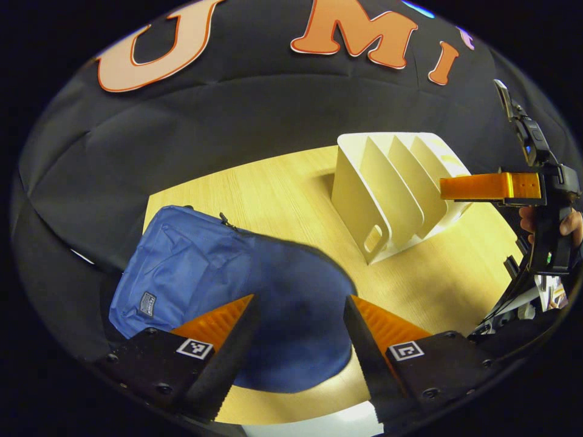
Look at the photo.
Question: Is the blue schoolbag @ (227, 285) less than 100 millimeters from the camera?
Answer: no

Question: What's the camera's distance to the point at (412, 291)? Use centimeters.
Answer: 34.7 centimeters

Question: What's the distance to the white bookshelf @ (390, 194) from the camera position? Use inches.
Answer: 14.8 inches

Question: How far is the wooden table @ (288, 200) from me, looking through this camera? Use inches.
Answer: 20.6 inches

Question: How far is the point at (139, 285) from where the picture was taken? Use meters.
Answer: 0.253 meters

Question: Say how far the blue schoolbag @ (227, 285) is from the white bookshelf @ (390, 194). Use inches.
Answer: 15.0 inches

